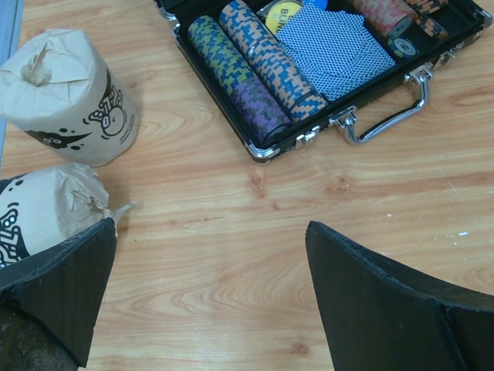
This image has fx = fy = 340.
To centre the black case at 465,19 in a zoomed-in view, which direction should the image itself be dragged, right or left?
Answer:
left
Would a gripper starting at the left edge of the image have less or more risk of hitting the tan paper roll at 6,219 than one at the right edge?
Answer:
more
